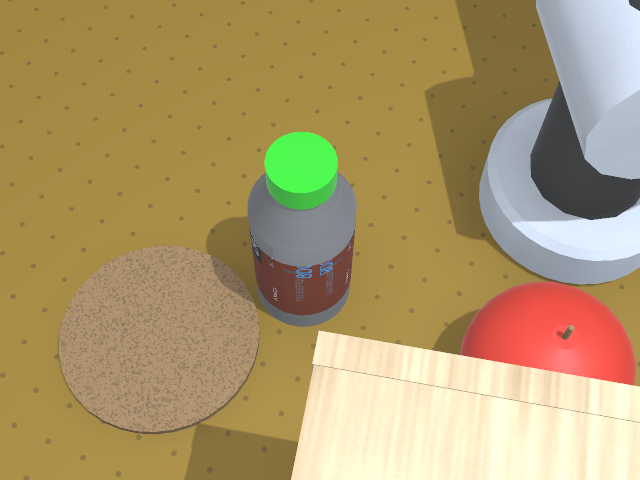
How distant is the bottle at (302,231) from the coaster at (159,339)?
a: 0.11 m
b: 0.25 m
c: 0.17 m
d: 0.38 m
a
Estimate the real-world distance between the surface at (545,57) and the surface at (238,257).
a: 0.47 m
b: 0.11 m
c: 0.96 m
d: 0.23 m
d
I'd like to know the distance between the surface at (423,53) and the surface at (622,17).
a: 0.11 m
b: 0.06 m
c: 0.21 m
c
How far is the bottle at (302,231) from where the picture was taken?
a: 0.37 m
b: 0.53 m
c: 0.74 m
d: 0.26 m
a
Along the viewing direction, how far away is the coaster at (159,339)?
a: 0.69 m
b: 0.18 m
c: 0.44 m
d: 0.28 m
c
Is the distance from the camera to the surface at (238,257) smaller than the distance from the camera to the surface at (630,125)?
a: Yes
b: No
b
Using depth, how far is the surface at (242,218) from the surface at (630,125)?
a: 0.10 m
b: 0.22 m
b
